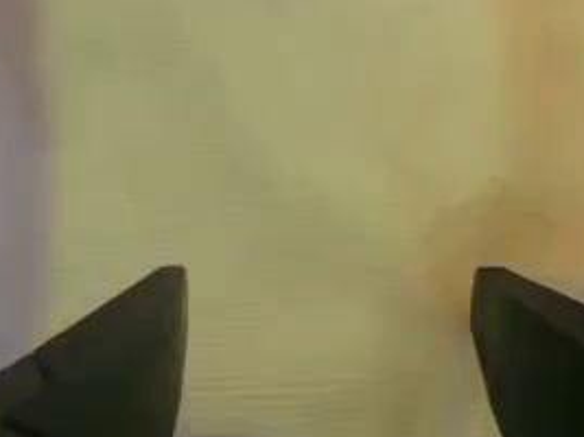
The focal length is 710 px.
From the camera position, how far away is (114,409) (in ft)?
0.236

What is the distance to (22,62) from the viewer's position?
0.189 m

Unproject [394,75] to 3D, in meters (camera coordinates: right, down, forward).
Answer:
(0.025, -0.035, 0.170)

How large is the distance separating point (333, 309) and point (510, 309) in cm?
8.1

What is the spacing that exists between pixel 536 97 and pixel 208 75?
7.9 centimetres

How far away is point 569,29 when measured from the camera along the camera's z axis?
0.170 m

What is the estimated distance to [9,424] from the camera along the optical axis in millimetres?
60

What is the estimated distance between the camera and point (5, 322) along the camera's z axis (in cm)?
18.7

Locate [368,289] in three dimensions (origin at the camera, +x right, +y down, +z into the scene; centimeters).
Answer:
(1.8, 1.7, 17.0)

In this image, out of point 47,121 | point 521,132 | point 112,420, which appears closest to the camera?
point 112,420

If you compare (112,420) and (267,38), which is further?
(267,38)

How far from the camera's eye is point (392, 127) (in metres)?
0.169

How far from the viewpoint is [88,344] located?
0.077m

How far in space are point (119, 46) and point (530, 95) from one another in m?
0.102

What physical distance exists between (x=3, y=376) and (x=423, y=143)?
120 mm

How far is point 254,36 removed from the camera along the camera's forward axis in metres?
0.173

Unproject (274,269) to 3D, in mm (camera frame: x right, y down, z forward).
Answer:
(-4, 12, 174)

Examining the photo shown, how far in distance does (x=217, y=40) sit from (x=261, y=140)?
28mm

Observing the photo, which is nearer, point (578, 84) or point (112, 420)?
point (112, 420)

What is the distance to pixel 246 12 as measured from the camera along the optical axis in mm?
173

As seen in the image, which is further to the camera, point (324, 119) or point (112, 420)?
point (324, 119)

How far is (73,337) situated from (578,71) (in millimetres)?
139

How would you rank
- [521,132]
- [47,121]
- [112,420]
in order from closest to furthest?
[112,420]
[521,132]
[47,121]
